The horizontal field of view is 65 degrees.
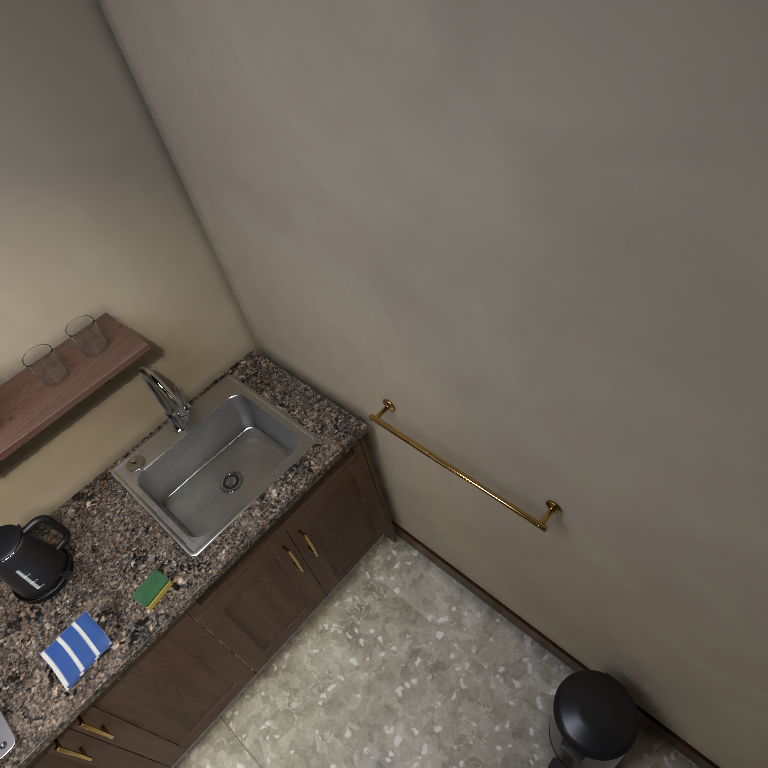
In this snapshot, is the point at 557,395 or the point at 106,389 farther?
the point at 106,389

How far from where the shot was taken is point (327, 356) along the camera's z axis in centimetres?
194.1

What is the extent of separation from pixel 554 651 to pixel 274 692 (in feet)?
3.60

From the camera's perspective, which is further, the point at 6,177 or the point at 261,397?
the point at 261,397

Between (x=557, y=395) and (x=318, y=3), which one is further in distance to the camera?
(x=557, y=395)

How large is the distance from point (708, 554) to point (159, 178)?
66.96 inches

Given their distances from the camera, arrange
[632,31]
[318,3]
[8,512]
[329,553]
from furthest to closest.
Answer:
[329,553] > [8,512] > [318,3] > [632,31]

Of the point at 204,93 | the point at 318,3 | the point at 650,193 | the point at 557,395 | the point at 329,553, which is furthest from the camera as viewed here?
the point at 329,553

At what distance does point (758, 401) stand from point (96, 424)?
184.5cm

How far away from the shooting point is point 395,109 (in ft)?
3.32

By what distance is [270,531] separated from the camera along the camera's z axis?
196.3 centimetres

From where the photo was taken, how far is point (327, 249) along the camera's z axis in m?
1.48

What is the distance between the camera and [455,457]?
5.808 feet

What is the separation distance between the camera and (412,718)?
2256 mm

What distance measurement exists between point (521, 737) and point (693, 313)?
6.154 feet

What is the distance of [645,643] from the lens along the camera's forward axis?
171.0 cm

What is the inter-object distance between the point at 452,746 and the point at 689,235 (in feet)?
6.70

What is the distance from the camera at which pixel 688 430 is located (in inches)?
40.61

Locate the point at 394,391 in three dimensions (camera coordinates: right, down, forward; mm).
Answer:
(30, 22, 1761)

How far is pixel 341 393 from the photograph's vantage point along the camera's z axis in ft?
6.81

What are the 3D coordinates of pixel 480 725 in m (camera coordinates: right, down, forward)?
(0.351, 1.241, 2.205)

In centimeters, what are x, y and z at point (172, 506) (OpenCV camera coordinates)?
(-74.7, 43.3, 214.5)

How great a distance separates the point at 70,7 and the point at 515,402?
54.41 inches
